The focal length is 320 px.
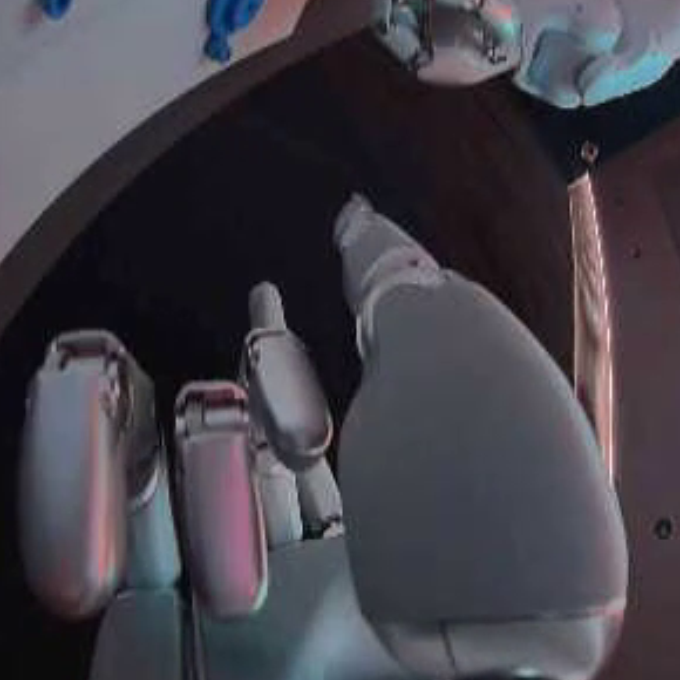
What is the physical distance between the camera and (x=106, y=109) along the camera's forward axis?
16.8cm

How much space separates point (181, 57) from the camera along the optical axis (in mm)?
205

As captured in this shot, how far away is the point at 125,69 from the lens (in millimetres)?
159

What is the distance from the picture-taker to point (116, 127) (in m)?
0.192

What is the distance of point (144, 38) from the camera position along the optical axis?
154 millimetres

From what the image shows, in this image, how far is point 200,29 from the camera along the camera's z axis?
0.199 m
